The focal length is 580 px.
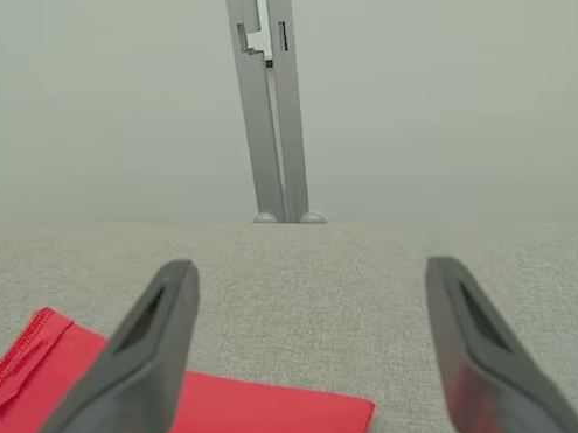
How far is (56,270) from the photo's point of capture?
46.6 cm

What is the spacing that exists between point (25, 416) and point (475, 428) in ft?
0.80

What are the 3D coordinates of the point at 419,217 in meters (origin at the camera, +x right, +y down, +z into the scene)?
(0.183, 0.003, 0.804)

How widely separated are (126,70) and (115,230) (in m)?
0.34

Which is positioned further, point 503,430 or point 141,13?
point 141,13

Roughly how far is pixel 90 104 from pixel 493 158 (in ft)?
1.83

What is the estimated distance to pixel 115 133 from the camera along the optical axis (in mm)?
839

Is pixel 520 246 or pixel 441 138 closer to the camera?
pixel 520 246

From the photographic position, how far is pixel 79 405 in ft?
0.25

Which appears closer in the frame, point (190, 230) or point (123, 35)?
point (190, 230)

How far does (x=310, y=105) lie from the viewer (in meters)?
0.76

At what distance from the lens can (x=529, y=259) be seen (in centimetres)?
41.7

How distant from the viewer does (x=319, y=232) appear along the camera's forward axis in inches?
19.35

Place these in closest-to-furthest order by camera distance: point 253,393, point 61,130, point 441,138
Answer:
point 253,393 < point 441,138 < point 61,130

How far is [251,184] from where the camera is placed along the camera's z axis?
0.83 m

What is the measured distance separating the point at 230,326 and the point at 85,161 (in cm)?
59.1

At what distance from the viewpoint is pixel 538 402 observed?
0.08 metres

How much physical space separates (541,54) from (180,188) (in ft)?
1.69

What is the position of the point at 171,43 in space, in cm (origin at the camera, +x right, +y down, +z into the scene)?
(-15.4, -22.6, 76.2)

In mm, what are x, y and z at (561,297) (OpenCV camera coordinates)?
(175, 52, 369)

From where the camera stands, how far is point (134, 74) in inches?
31.19

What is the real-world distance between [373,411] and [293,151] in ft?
1.80

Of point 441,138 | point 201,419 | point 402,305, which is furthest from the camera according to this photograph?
point 441,138
